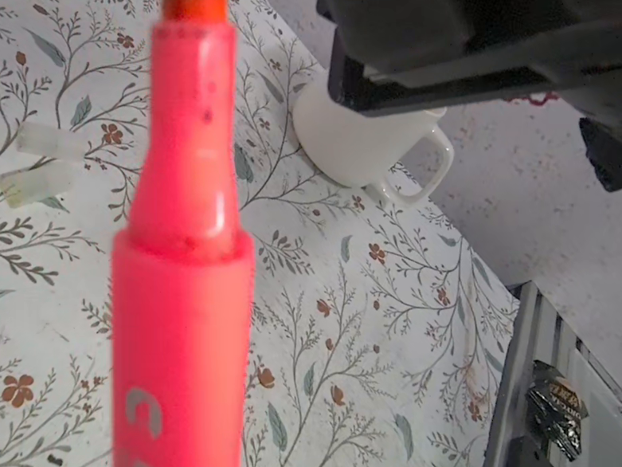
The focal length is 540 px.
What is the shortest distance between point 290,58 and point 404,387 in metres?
0.301

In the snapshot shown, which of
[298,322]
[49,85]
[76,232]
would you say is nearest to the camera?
[76,232]

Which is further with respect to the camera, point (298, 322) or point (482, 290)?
point (482, 290)

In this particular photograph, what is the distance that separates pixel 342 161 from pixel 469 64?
1.159 feet

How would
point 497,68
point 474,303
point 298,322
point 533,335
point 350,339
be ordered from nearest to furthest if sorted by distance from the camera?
1. point 497,68
2. point 298,322
3. point 350,339
4. point 474,303
5. point 533,335

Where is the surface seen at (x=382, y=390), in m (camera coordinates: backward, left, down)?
(-0.381, -0.042, 0.098)

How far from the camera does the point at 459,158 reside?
24.25 inches

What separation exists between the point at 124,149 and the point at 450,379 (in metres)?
0.293

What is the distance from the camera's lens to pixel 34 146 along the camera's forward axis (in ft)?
0.867

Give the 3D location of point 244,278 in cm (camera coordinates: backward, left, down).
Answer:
(-5.4, 0.7, 0.4)

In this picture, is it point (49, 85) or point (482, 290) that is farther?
point (482, 290)

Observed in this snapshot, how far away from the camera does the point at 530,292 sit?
0.623m

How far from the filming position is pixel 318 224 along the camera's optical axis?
0.423m

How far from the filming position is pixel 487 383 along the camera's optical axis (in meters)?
0.480

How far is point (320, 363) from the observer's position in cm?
35.0

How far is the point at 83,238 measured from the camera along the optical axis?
0.867 ft

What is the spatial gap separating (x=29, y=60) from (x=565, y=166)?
494 mm

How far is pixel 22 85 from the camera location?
28.3 cm

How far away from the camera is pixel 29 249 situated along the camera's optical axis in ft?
0.782

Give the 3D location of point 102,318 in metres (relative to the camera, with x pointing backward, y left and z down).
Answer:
(-0.251, 0.105, 0.040)

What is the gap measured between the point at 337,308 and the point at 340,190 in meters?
0.115

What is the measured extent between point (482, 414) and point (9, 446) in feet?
1.171

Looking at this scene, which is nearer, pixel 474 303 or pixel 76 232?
pixel 76 232
